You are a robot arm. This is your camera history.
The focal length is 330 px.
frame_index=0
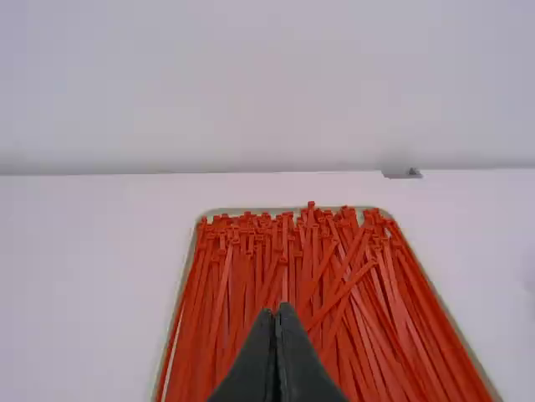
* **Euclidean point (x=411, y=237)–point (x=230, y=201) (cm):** 25.5
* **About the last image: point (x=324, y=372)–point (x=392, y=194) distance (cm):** 48.5
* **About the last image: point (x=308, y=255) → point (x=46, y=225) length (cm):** 35.2
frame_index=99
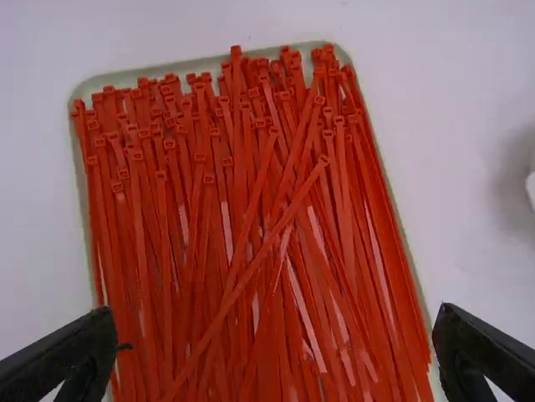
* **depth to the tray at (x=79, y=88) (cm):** 28.9
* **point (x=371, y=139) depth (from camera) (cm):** 29.9
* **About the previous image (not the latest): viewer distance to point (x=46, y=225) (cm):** 43.3
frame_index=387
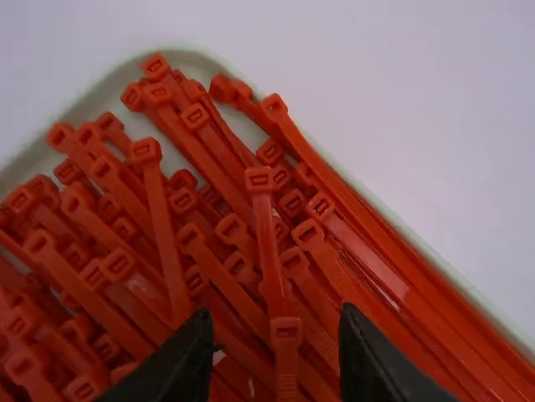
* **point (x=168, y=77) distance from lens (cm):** 12.6
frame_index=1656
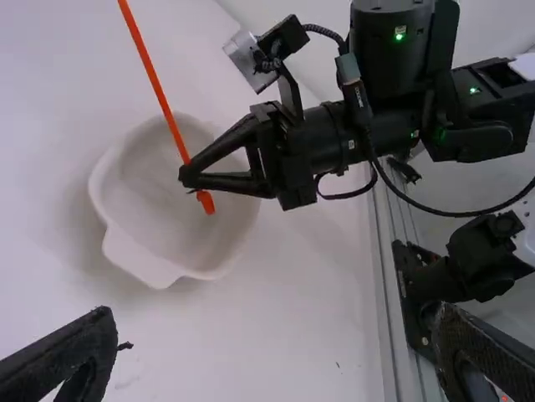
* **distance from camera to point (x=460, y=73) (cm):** 28.2
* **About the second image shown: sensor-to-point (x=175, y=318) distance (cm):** 25.5
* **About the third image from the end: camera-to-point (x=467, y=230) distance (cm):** 30.1
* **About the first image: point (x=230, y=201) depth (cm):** 48.7
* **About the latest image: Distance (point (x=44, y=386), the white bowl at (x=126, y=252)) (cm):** 17.6
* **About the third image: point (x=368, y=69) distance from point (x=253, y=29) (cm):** 5.3
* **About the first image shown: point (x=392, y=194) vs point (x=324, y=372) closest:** point (x=324, y=372)
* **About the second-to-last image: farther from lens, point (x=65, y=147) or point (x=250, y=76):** point (x=250, y=76)
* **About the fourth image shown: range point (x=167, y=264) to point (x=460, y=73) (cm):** 29.3
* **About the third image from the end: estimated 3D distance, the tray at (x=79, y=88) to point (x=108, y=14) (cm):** 8.6
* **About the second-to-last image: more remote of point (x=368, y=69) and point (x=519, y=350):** point (x=368, y=69)
